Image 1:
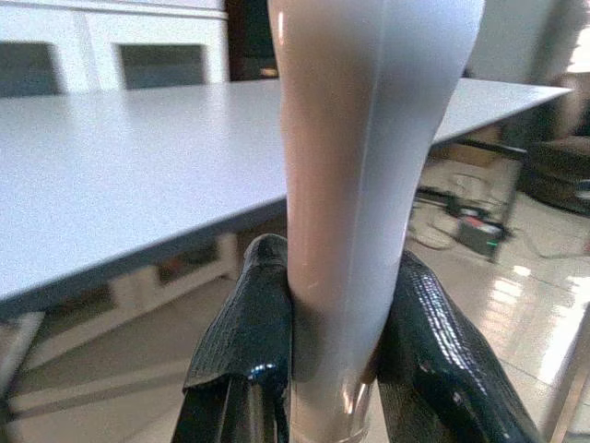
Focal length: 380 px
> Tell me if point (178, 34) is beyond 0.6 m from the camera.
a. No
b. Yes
b.
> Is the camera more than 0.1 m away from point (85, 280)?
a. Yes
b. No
a.
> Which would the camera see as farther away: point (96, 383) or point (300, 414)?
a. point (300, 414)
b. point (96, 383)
b.
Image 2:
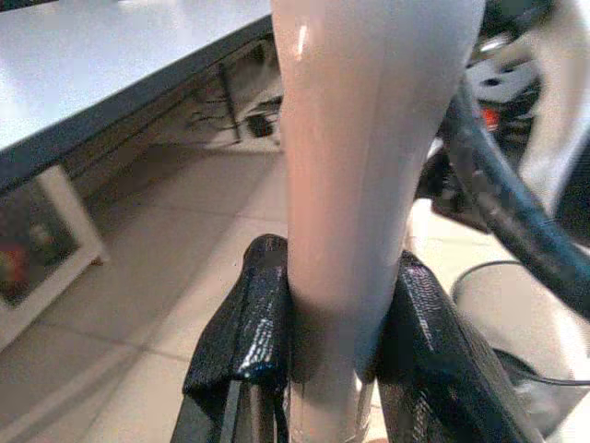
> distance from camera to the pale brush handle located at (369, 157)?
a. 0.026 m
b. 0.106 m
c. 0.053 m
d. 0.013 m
c.
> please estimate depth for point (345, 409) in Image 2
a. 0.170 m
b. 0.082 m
b.
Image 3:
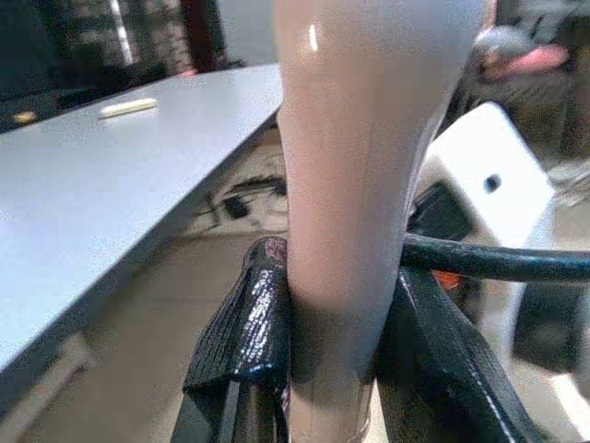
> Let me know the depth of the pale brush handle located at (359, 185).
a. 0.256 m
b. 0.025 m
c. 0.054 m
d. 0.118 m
c.
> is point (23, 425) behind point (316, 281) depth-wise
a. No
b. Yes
b.
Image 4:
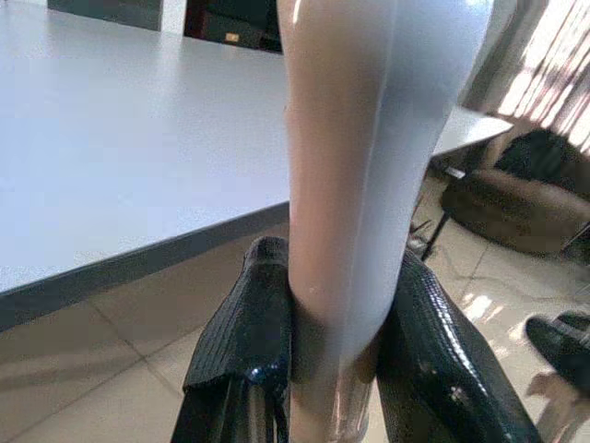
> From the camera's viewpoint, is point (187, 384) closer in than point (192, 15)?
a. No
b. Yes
b.
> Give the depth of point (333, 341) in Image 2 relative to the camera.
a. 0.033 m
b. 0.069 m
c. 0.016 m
b.
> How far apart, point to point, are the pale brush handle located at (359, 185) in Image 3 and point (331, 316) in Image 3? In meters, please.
0.025 m
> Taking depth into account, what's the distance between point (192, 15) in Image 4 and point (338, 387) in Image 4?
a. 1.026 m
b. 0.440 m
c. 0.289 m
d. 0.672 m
a.
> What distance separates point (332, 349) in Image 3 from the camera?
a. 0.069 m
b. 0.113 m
a.
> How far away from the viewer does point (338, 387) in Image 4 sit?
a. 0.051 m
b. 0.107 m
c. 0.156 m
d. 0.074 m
d.
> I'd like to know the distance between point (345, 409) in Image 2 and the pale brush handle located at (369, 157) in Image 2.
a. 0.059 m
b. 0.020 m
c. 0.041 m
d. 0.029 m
a.
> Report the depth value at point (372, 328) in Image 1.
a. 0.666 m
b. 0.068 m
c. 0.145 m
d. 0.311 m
b.
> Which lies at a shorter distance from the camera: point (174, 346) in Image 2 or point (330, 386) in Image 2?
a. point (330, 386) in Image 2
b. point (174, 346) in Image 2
a.
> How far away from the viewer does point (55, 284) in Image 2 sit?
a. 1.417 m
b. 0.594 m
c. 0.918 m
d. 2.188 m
c.
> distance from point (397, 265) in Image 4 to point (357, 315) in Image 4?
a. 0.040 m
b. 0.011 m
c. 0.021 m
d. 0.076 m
b.
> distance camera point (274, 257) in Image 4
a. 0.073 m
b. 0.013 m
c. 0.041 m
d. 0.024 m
a.
